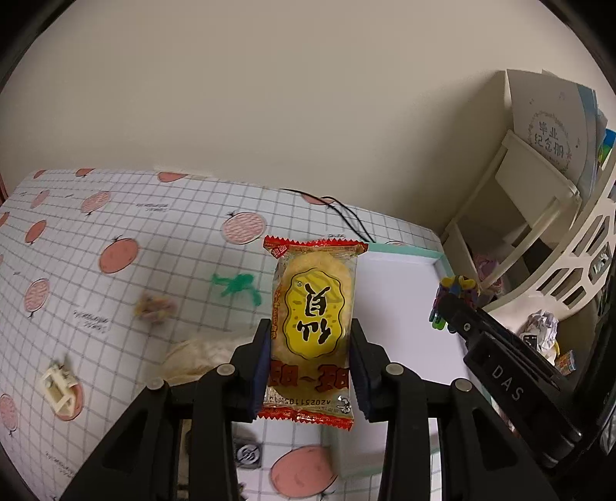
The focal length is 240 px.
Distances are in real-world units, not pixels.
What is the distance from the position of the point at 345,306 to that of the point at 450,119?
0.457m

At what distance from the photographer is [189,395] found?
0.069m

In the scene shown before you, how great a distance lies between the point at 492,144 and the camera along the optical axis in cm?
34.3

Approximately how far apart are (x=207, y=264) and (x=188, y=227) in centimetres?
7.9

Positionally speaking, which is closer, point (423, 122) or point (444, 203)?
point (423, 122)

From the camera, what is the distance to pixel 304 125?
38.5cm

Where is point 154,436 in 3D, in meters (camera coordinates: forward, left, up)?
(0.044, 0.044, -0.049)

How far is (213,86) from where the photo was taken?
1.049 ft

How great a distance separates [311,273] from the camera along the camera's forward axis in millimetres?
113

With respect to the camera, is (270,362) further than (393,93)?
No

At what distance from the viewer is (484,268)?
44.5 centimetres

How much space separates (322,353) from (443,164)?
1.606 feet

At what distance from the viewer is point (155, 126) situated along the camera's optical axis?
0.369 m

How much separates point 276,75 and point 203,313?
39.5 centimetres

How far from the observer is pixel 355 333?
0.105m

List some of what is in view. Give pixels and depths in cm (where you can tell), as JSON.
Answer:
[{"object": "snack packet", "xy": [313, 316], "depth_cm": 10.6}, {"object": "cream block", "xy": [58, 387]}, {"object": "worktop", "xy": [116, 215], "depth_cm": 30.2}]

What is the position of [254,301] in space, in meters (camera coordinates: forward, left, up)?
(0.277, 0.063, -0.043)

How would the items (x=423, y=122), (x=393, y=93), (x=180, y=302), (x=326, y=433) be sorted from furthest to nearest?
1. (x=423, y=122)
2. (x=393, y=93)
3. (x=180, y=302)
4. (x=326, y=433)
